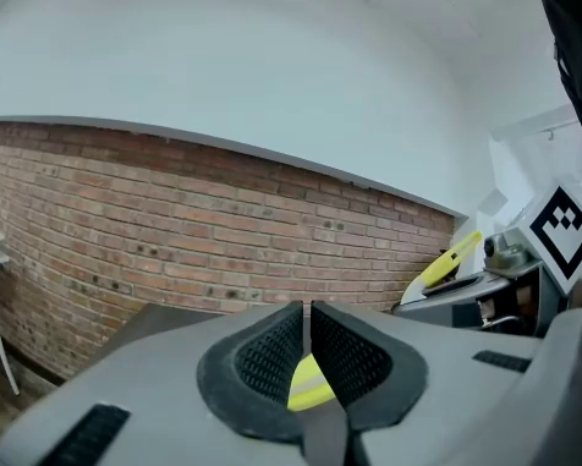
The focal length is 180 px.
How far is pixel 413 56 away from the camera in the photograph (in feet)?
2.574

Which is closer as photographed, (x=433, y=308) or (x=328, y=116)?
(x=433, y=308)

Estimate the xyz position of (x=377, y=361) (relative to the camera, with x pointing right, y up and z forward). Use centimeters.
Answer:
(3.0, -4.7, 5.6)

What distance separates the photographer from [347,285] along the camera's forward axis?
89.4 centimetres

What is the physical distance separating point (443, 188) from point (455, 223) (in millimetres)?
457

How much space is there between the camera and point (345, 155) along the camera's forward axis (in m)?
0.719

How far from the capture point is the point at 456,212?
3.289 feet

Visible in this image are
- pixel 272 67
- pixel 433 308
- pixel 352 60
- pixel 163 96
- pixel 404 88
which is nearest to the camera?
pixel 433 308

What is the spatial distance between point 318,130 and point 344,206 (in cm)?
38.4

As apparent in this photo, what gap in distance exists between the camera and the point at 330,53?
2.124ft

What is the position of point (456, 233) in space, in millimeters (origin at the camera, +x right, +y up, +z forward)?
(1303, -35, 1141)

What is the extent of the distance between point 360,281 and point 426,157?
827mm

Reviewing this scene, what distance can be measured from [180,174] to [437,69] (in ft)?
6.377

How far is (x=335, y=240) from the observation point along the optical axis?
869mm

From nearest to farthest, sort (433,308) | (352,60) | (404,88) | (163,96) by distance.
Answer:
1. (433,308)
2. (163,96)
3. (352,60)
4. (404,88)

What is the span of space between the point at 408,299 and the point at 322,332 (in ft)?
0.351

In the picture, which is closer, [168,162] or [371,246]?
[168,162]

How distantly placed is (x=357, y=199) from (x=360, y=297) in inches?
20.36

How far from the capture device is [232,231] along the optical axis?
0.742 meters

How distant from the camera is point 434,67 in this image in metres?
0.853

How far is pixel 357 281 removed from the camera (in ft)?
2.988

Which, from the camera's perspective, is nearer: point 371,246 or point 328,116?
point 328,116

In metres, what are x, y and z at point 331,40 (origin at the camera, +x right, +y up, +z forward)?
(0.194, 0.986, 0.639)
